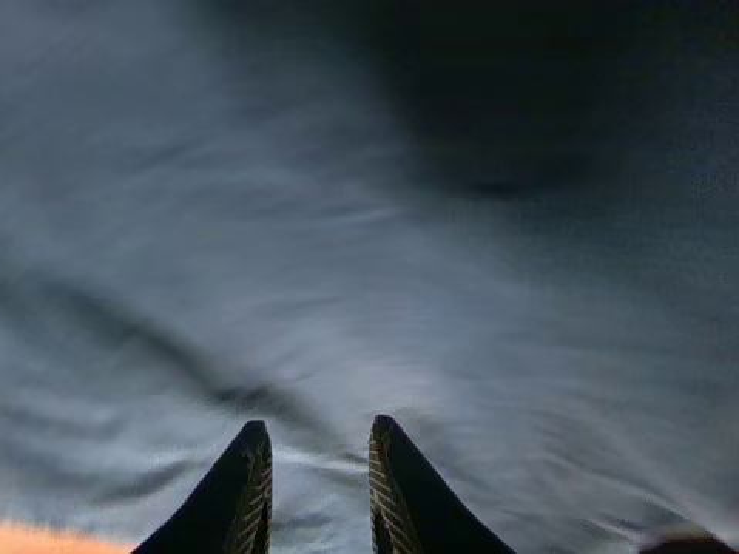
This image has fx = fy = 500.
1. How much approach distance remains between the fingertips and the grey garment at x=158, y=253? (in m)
0.067 m.
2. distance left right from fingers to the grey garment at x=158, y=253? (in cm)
4.8 cm left.
